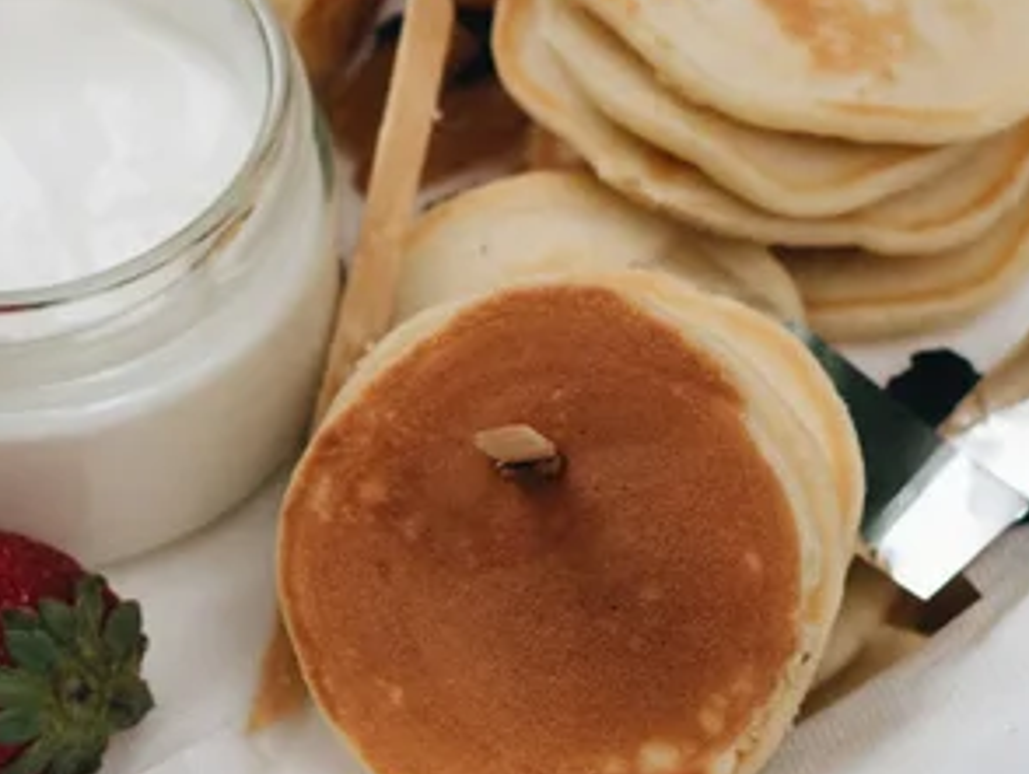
Input: Please tell me the depth of the glass jar as seen from the camera. (in centimeters) Round it. Return JSON.
Output: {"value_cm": 42}
Input: Please tell me the depth of the mini pancake at 568,569 as seen from the camera. (in centimeters) Round it. Return JSON.
Output: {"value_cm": 38}
Input: Please tell me the depth of the pancake on stick at 810,19 as seen from the camera. (in centimeters) Round it. Return JSON.
Output: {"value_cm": 42}
Input: Please tell me the depth of the wooden skewer stick at 376,260 as seen from the camera. (in centimeters) Round it. Return JSON.
Output: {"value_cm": 42}
Input: Please tell me the depth of the spot at pixel 36,257 as seen from the camera. (in centimeters) Round it. Return JSON.
Output: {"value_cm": 41}
